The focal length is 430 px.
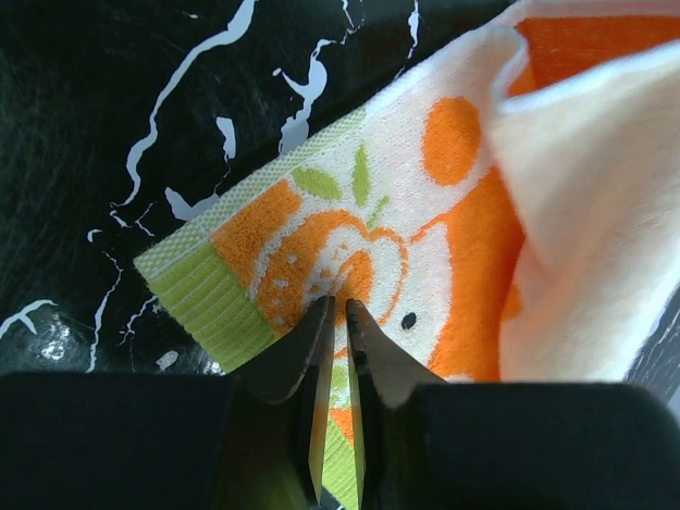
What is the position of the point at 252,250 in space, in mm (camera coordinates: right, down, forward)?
(-26, -1, 125)

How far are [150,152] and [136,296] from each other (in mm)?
39

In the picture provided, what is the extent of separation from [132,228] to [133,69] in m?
0.038

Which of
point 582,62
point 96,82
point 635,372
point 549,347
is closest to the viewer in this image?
point 96,82

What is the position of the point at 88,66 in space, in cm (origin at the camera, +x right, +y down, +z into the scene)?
(-5.4, -4.0, 9.0)

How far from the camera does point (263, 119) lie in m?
0.115

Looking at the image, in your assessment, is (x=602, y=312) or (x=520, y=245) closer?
(x=602, y=312)

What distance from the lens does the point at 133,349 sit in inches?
4.71

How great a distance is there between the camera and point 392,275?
0.159 metres

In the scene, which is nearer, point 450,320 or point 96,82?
point 96,82

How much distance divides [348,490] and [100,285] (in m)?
0.141

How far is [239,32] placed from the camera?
0.340 feet

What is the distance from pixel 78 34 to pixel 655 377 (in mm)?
595

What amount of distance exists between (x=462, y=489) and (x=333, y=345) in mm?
117

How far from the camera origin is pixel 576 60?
0.478 feet

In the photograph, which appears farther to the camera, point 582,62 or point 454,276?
point 454,276

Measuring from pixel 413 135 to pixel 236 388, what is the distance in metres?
0.118

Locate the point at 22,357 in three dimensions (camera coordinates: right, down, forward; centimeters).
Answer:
(-7.9, 2.5, 10.4)

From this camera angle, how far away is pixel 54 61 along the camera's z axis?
87mm

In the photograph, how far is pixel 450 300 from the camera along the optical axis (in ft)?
0.599

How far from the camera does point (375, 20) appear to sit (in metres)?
0.122

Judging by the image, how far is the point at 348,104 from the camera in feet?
0.420

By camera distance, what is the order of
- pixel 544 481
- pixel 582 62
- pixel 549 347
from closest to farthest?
pixel 544 481, pixel 582 62, pixel 549 347
